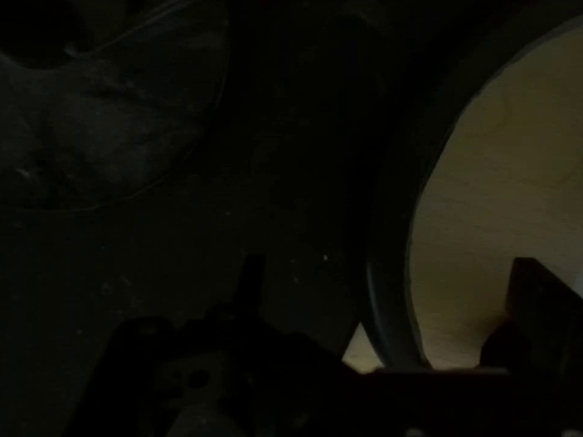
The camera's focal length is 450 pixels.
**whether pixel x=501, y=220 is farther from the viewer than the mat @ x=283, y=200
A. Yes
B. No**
A

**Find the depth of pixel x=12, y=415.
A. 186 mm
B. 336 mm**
A

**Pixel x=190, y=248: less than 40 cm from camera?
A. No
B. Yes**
B

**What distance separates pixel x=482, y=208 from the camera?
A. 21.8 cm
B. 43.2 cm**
A

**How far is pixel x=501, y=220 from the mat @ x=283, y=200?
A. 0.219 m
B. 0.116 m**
B

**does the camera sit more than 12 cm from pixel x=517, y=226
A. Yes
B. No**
A

